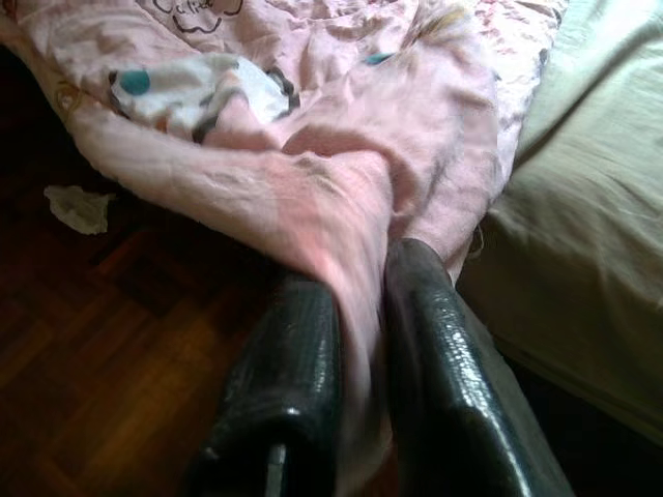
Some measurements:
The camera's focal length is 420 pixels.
<question>Distance of point column 522, row 192 from the lens in mm?</question>
<answer>Around 424 millimetres.</answer>
<question>Tell me the distance from the viewpoint to point column 637, row 241. (Unit: mm)</question>
<answer>Around 397 millimetres.</answer>
<question>Now determine: point column 579, row 301 or point column 62, row 229, which is farther from the camera?</question>
<answer>Point column 62, row 229.</answer>
<question>Distance of point column 522, row 192 relative to point column 34, row 386 in mm?</question>
<answer>Around 937 millimetres.</answer>
<question>Which one's nearer, point column 618, row 268 or point column 18, row 175?</question>
<answer>Point column 618, row 268.</answer>
